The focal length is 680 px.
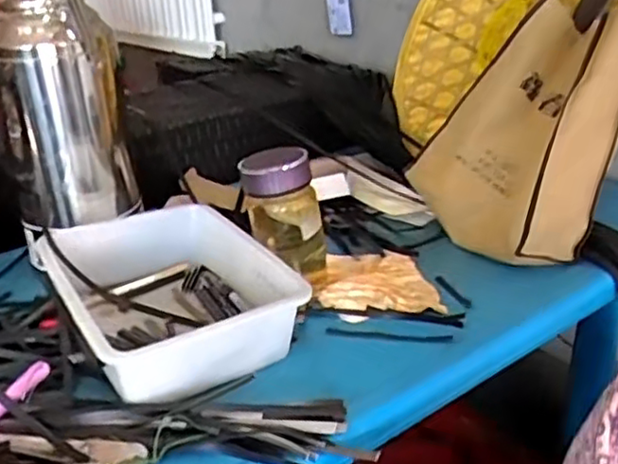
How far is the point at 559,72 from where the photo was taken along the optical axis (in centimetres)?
86.2

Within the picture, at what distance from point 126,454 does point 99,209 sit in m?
0.39

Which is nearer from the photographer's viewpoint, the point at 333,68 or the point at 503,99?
the point at 503,99

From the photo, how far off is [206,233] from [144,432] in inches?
11.13

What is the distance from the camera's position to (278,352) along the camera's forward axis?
662mm

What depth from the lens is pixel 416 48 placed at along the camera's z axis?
117.5 centimetres

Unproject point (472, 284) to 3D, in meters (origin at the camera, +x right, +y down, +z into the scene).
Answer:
(0.188, 0.060, 0.778)

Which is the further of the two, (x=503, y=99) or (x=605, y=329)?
(x=605, y=329)

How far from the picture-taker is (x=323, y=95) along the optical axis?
1.17 meters

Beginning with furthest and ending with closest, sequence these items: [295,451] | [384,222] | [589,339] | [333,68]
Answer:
[333,68] > [589,339] > [384,222] > [295,451]

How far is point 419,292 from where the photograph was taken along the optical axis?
0.76 m

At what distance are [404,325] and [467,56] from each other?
58.6 centimetres

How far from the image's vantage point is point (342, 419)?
1.887 ft

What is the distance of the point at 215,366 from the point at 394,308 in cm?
21.8

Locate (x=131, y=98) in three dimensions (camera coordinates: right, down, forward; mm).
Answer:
(-324, -245, 1233)

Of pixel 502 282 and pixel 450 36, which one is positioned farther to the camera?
pixel 450 36

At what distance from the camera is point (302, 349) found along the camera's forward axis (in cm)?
68.8

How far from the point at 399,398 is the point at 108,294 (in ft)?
1.16

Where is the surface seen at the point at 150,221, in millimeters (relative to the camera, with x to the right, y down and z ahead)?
(-191, -13, 816)

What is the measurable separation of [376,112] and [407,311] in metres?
0.48

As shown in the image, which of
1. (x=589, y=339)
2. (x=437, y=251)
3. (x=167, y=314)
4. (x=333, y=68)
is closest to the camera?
(x=167, y=314)

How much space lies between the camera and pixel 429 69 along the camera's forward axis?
3.772 feet

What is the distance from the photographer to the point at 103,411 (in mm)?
598
